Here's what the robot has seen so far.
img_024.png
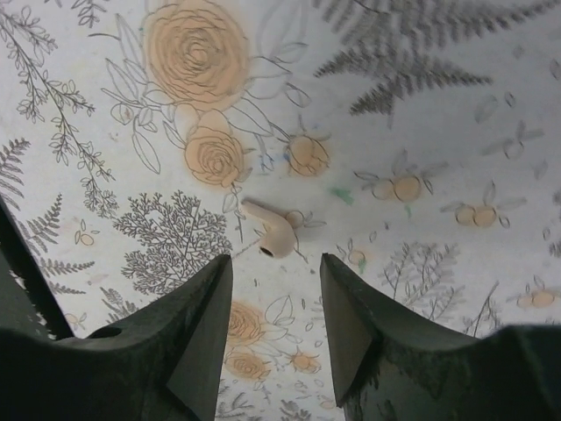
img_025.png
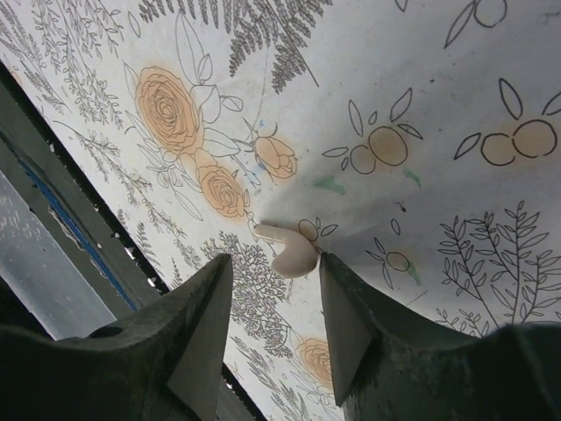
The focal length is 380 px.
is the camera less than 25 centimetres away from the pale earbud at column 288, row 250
Yes
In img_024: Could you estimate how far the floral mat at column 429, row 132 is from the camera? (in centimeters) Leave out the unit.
14.6
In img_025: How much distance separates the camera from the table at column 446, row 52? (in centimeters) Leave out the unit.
9.2
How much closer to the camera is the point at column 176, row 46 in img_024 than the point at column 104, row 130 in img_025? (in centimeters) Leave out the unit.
6.4
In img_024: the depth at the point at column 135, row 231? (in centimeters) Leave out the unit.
19.1
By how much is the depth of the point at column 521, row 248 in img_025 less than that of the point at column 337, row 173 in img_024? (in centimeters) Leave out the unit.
5.5
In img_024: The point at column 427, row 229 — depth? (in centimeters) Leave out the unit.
17.0
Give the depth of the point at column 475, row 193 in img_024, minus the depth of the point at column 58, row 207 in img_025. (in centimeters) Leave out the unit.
-14.3
